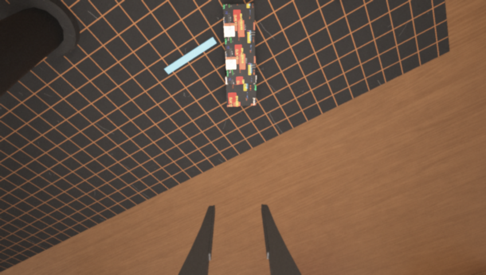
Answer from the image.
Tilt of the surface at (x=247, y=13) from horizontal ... 15°
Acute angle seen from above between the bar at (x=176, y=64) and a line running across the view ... 31°
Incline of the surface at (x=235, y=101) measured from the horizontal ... 0°
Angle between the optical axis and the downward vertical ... 38°
